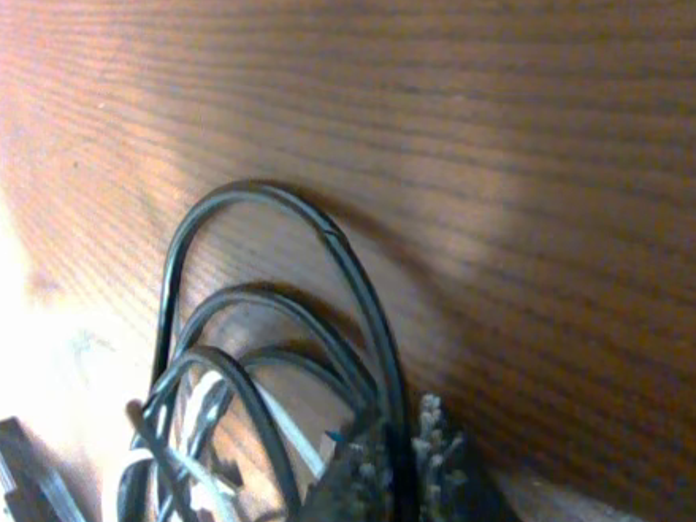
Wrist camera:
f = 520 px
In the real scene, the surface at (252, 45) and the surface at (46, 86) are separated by 0.171 metres, point to point.
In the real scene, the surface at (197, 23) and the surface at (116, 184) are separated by 0.087 metres, point to point.
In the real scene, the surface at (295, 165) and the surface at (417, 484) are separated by 0.070 metres, point to point.
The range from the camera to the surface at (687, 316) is 0.060 metres.
